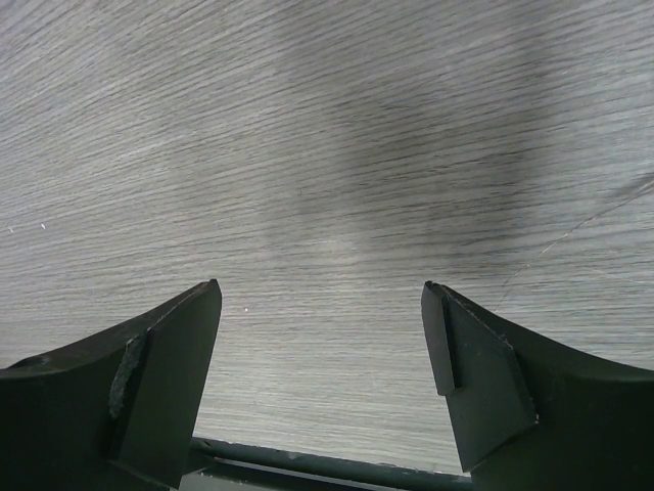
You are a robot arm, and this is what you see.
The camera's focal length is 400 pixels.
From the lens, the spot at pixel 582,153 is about 4.9 in away.
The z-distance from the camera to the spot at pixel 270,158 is 6.5 in.
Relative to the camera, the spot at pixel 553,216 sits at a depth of 5.4 in.
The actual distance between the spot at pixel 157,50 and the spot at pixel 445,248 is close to 5.6 in.
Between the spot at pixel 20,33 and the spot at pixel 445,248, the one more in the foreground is the spot at pixel 445,248.
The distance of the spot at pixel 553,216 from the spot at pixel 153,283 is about 8.0 in.
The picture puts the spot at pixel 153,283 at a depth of 9.0 in.
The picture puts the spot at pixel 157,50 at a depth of 6.5 in.
